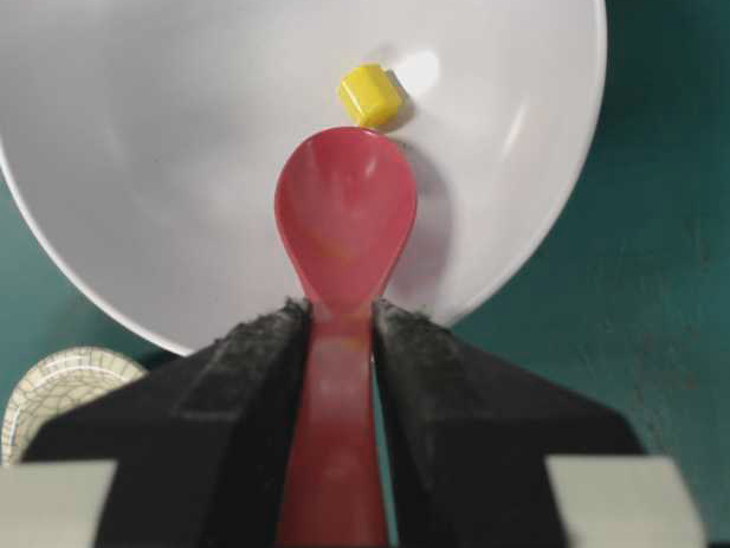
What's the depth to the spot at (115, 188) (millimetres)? 208 mm.
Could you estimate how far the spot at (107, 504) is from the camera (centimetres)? Somewhere near 7.3 cm.
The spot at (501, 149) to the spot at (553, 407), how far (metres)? approx 0.127 m
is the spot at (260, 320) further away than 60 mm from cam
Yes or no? yes
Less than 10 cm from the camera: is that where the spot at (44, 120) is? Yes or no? no
